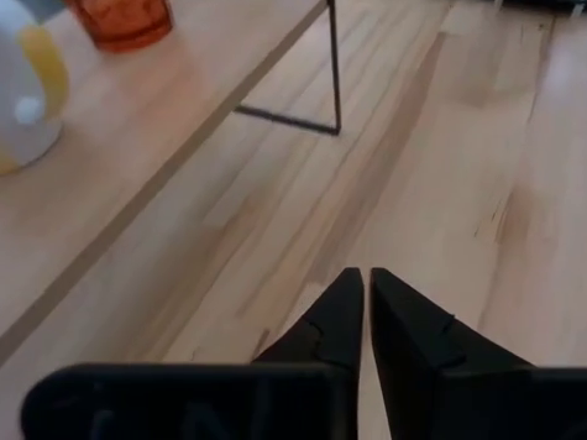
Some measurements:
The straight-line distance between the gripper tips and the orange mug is 26.4 cm.
